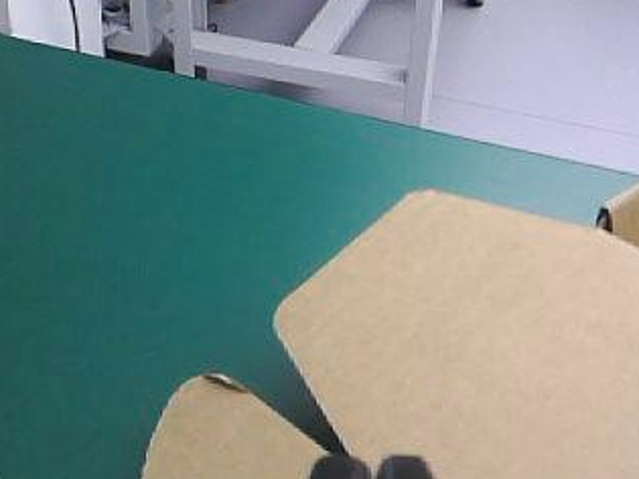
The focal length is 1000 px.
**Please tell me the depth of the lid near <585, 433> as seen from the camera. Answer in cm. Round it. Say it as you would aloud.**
Forty-four centimetres

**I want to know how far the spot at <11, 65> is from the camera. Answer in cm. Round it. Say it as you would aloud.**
Eighty-four centimetres

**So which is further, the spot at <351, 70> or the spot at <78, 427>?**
The spot at <351, 70>

